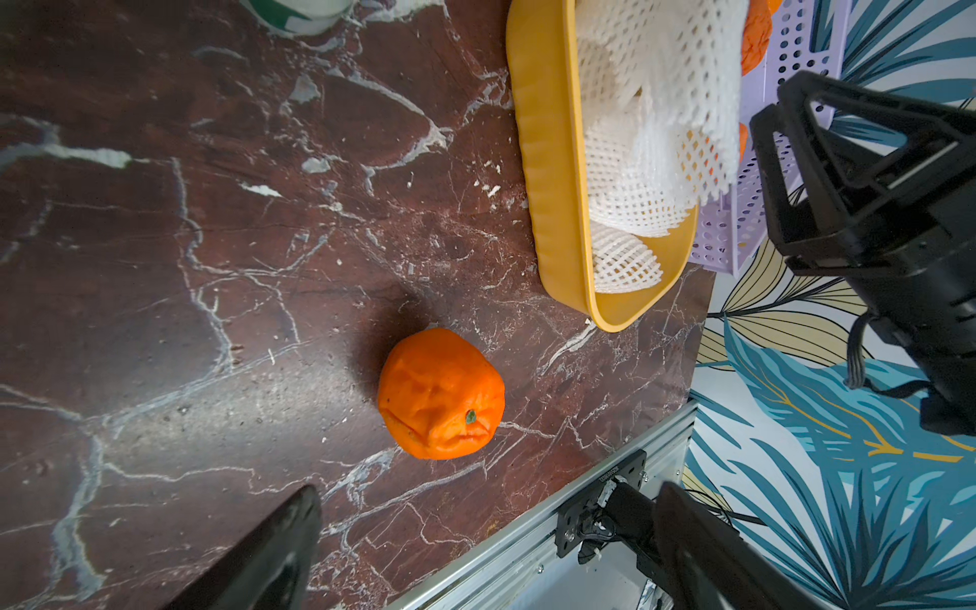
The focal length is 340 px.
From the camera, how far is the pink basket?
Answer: Looks like 34.8 centimetres.
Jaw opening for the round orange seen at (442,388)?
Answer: My estimate is 6.7 centimetres.
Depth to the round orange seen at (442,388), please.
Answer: About 18.7 centimetres from the camera.
